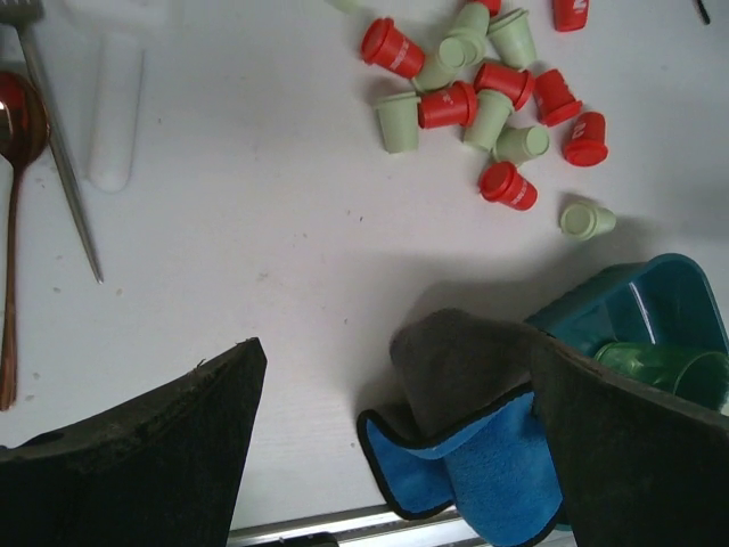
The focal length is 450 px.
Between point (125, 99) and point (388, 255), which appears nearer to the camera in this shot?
point (125, 99)

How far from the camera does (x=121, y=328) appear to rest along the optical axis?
0.310 meters

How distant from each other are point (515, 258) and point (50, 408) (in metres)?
0.381

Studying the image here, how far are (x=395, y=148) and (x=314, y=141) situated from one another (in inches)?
2.50

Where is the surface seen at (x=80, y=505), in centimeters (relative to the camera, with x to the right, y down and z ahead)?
(-4.0, 3.2, 6.2)

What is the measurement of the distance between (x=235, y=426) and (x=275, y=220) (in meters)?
0.238

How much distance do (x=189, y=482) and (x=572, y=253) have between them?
16.31 inches

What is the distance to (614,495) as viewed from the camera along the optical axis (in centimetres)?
9.4

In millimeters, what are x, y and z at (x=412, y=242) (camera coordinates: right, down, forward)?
(40, -28, 376)

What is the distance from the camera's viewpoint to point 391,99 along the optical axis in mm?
337

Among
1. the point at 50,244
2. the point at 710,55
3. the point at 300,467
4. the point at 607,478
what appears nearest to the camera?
the point at 607,478

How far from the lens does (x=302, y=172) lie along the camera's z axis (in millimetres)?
345

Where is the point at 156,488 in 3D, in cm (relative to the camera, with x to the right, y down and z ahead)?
(-3.8, 3.9, 8.1)

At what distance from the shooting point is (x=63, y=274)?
298mm

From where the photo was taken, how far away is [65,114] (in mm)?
294

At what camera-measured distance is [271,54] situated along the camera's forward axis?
1.097ft

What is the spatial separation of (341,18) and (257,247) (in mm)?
192

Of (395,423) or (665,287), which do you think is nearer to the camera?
(395,423)

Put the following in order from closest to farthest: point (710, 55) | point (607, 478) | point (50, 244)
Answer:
point (607, 478) < point (50, 244) < point (710, 55)

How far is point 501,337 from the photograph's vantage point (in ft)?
1.062

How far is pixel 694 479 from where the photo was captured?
0.073 meters
